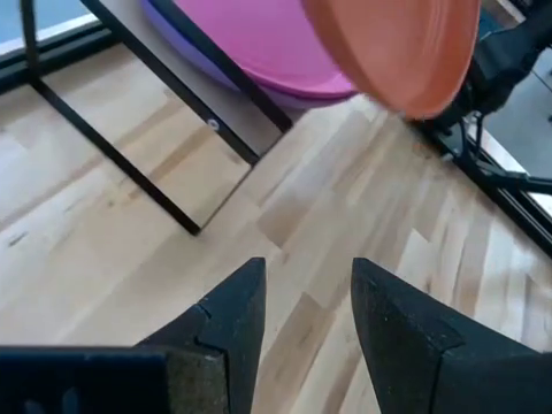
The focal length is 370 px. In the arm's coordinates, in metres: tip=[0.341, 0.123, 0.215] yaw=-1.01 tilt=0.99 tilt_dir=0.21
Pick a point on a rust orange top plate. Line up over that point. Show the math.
Rust orange top plate: at (398, 41)
Where the gripper would land: (154, 376)
Offset right in the image ≈ 0.054 m
Offset up in the image ≈ 0.139 m
Image right, in the arm's axes = (cos(yaw), sin(yaw)) = (cos(-1.01), sin(-1.01)) = (0.532, -0.847)
Image up, in the arm's axes = (-sin(yaw), cos(yaw)) = (0.847, 0.532)
Move = offset right × image right + offset up × image up = 0.054 × (0.532, -0.847) + 0.139 × (0.847, 0.532) = (0.146, 0.028) m
New position = tip + move = (0.341, 0.123) + (0.146, 0.028) = (0.487, 0.151) m
Length of the move = √(0.146² + 0.028²) = 0.149 m
Lined up already (within 0.02 m)? 0.149 ≥ 0.02, so no
